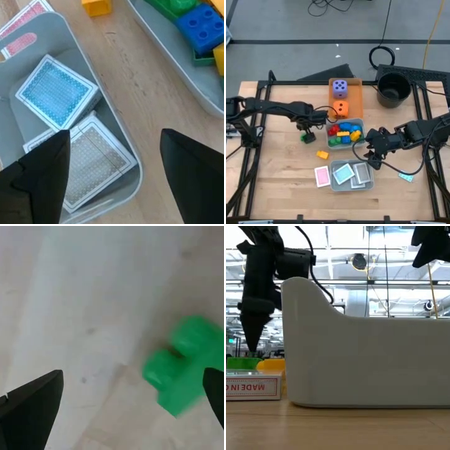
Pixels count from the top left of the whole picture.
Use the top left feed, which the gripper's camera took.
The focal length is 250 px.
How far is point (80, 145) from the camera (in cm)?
24.0
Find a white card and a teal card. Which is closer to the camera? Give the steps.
White card: pixel (93, 158), depth ≈ 24.2 cm
Teal card: pixel (57, 93), depth ≈ 28.3 cm
Compare the depths: 24.2 < 28.3
Answer: white card
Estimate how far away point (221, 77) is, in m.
0.25
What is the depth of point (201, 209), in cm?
7.3
